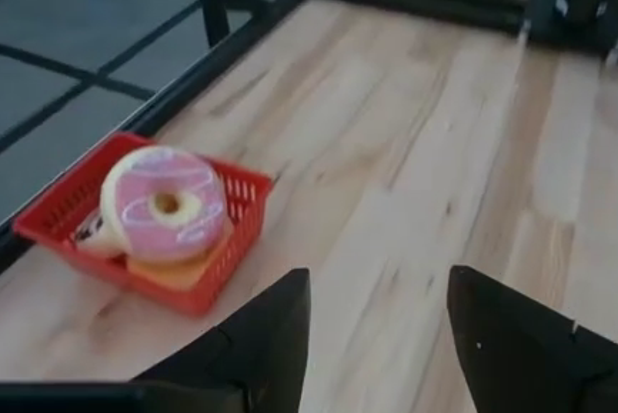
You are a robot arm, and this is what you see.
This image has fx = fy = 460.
The breadth of the pink-frosted donut at pixel <163, 199> is about 8 centimetres.
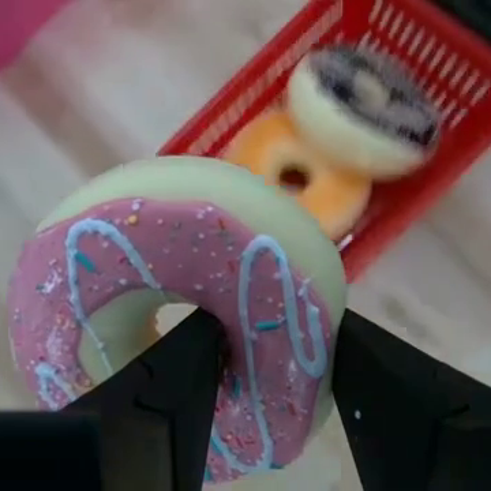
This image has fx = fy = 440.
The breadth of the donut at pixel <363, 113> is about 8 centimetres.
